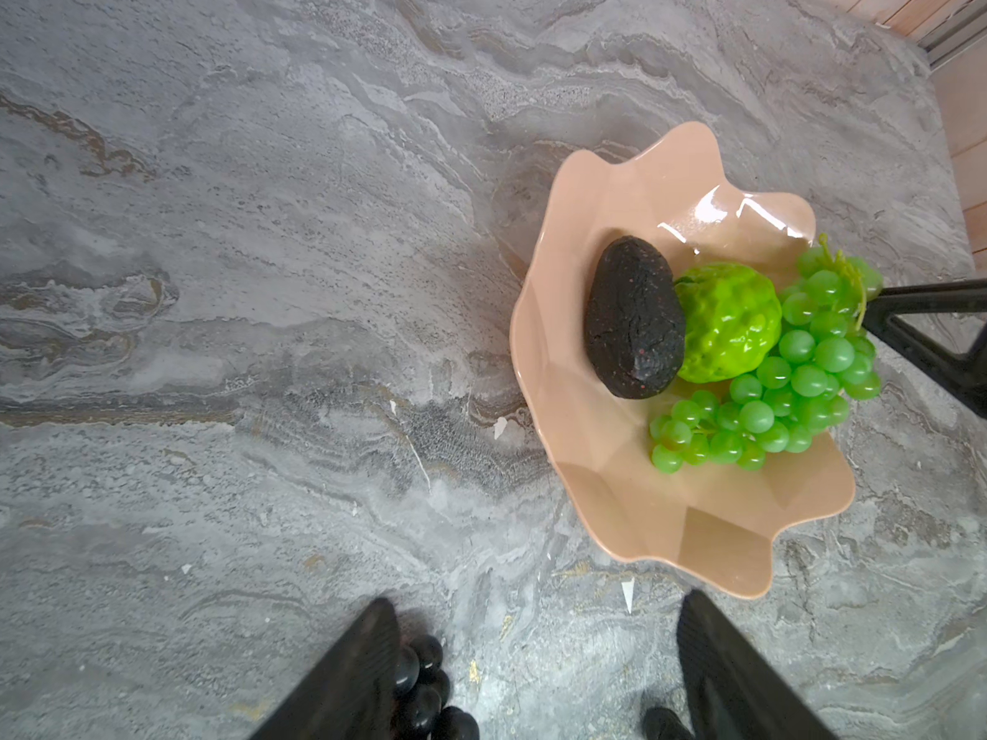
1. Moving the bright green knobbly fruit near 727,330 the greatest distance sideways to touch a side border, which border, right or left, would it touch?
Left
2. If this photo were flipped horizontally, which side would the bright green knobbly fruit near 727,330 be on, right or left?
Left
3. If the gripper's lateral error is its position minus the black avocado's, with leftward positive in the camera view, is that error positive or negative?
Positive
